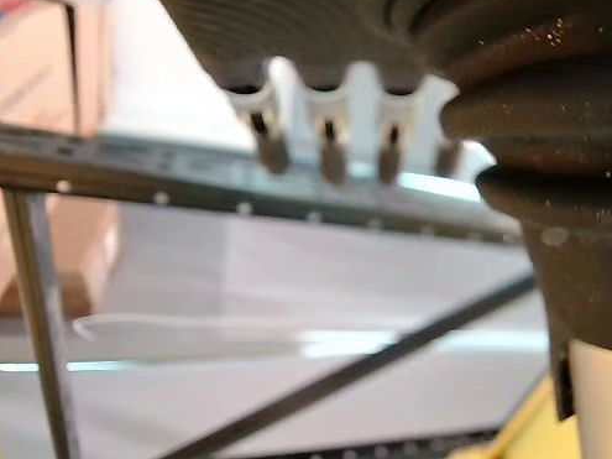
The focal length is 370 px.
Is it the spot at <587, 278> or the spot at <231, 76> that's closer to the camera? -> spot at <587, 278>
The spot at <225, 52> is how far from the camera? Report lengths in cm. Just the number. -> 9.9
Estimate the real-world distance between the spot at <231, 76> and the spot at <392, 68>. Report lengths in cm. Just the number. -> 4.4
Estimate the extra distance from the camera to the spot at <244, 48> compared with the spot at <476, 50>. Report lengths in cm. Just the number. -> 3.0
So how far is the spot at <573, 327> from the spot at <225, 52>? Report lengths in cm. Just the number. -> 10.8
